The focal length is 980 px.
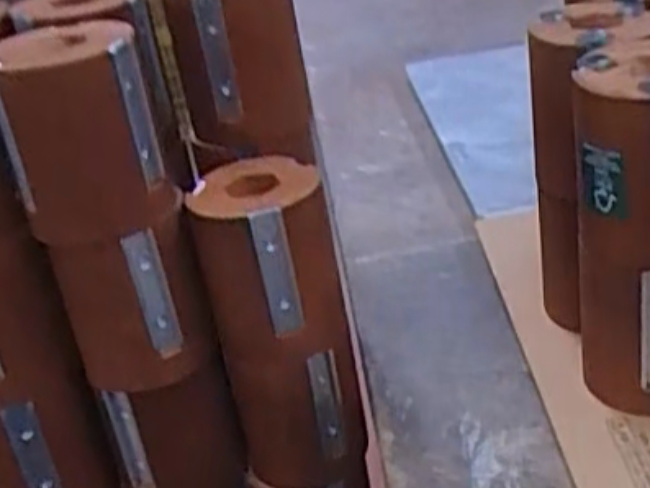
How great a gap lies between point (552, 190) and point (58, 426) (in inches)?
12.93

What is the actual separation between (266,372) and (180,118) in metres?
0.173

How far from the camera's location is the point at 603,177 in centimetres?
49.6

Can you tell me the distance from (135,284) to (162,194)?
0.173 ft

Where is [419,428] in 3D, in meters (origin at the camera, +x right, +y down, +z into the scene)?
(0.060, 0.115, 0.611)

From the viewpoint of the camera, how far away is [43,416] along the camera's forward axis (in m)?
0.603

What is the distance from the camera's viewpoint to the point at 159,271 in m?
0.561

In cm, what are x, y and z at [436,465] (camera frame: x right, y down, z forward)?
(6.6, 13.2, 58.1)

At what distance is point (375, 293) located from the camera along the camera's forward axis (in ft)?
2.466

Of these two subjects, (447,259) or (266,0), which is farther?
(447,259)

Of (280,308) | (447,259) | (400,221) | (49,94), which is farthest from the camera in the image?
(400,221)

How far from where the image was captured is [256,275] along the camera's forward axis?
1.858 ft

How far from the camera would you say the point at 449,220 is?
2.805 feet

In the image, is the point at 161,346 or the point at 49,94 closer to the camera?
the point at 49,94

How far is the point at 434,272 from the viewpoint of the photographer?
29.66 inches

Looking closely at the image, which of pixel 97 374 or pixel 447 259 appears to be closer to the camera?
pixel 97 374

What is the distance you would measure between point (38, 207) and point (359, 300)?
0.935 feet

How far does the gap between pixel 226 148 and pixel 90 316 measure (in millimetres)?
139

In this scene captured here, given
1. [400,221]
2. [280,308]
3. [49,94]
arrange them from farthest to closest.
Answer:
1. [400,221]
2. [280,308]
3. [49,94]

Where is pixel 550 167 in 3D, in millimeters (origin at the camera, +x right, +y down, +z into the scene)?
(132, -45, 561)

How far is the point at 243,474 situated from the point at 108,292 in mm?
162

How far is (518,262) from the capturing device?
0.736 meters

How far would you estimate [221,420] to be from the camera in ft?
2.020
